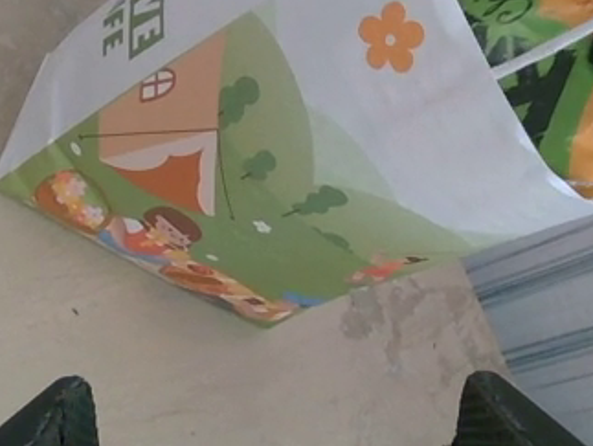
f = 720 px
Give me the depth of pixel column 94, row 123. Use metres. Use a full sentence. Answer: From the viewpoint of this photo, pixel column 94, row 123 is 0.340 metres away.
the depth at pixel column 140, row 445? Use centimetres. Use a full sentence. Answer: The depth of pixel column 140, row 445 is 40.0 centimetres.
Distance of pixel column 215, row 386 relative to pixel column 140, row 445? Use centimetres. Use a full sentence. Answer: The estimated distance from pixel column 215, row 386 to pixel column 140, row 445 is 6.6 centimetres.
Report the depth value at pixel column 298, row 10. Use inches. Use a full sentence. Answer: Measured from the camera, pixel column 298, row 10 is 10.7 inches away.
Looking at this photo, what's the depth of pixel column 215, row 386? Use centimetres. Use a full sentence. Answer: The depth of pixel column 215, row 386 is 45.2 centimetres.
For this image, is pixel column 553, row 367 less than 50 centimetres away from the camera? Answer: no
